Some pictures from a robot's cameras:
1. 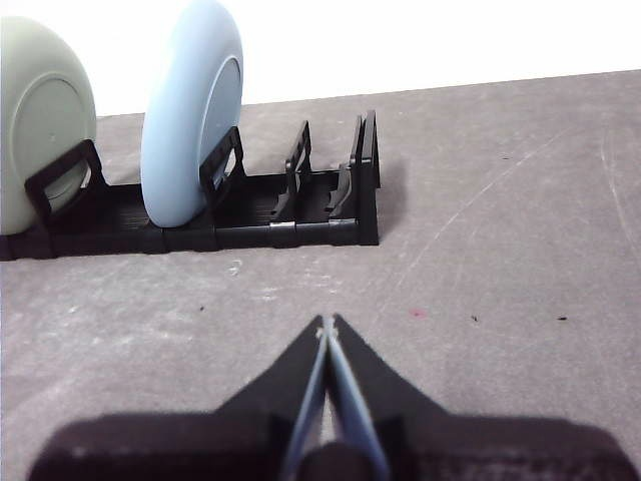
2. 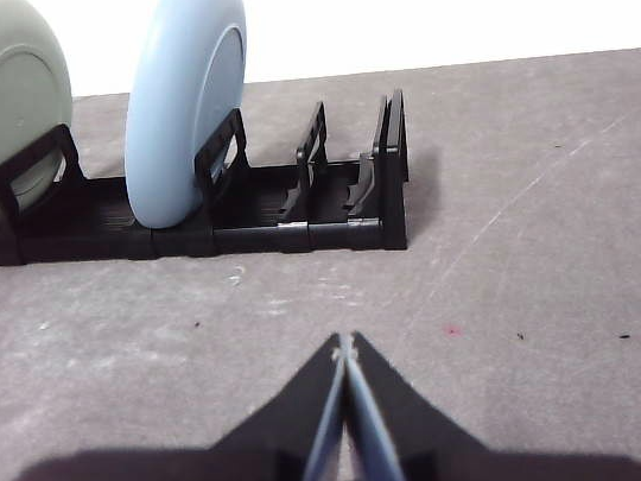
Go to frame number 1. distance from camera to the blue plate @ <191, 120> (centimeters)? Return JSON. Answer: {"answer_cm": 32}
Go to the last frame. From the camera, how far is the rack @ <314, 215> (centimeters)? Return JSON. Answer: {"answer_cm": 41}
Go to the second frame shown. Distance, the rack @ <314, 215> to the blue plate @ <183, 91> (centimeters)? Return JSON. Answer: {"answer_cm": 13}
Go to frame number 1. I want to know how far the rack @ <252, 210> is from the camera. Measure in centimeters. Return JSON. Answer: {"answer_cm": 44}
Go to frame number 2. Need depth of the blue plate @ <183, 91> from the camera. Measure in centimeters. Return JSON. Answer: {"answer_cm": 32}
